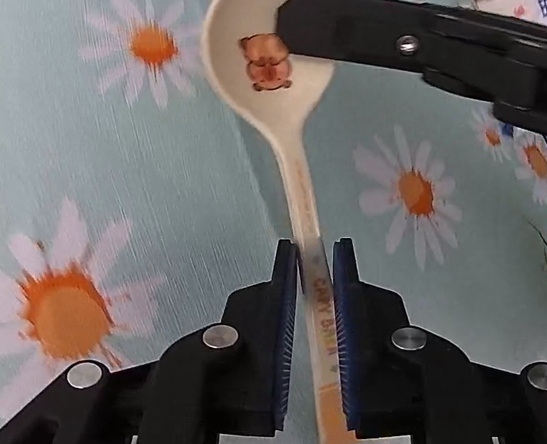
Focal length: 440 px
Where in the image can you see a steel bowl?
not in view

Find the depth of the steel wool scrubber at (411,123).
not visible

